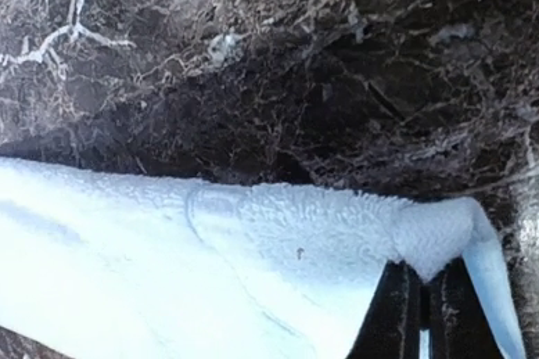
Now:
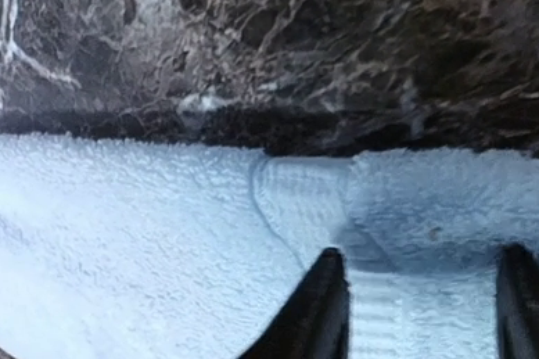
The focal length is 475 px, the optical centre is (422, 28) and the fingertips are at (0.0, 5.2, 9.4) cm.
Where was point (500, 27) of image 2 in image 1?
out of view
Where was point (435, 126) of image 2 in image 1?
[370, 33]
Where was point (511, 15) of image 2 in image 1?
out of view
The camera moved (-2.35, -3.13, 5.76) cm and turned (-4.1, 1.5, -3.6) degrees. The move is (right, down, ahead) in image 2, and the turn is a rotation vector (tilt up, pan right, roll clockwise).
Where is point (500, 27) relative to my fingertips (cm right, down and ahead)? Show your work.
In image 1: out of view, so can't triangulate
Depth: about 9.2 cm
Right of the camera = (x - centre x) * depth / focal length = (500 - 422) * 9.2 / 475 = 1.5 cm
Down from the camera = (y - centre y) * depth / focal length = (27 - 28) * 9.2 / 475 = 0.0 cm
From the fingertips = (right, down, depth) - fingertips = (1.5, 0.0, 9.2) - (0.0, 5.2, 9.4) = (1.5, -5.2, -0.2) cm
Would closing now pinch that exact spot? no
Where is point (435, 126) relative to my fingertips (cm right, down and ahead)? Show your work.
In image 1: (370, 33)
Lens distortion: small
Without the rotation = (370, 33) rotated by (4.1, -1.5, 3.6) degrees = (358, -5)
Disparity in y = -5 - 126 = -131 px
Pixels from centre = -5 - 28 = -33 px
Depth = (focal length * move down - pixels from centre * move ahead) / disparity = (475 * (-3.13) - (-33) * 5.76) / (-131) = (-1486.75 - (-190.08)) / (-131) = -1296.67 / (-131) = 9.9 cm
Right of the camera = (x - centre x) * depth / focal length = (435 - 422) * 9.9 / 475 = 0.3 cm
Down from the camera = (y - centre y) * depth / focal length = (126 - 28) * 9.9 / 475 = 2.0 cm
From the fingertips = (right, down, depth) - fingertips = (0.3, 2.0, 9.9) - (0.0, 5.2, 9.4) = (0.3, -3.2, 0.5) cm
Would closing now pinch that exact spot? no
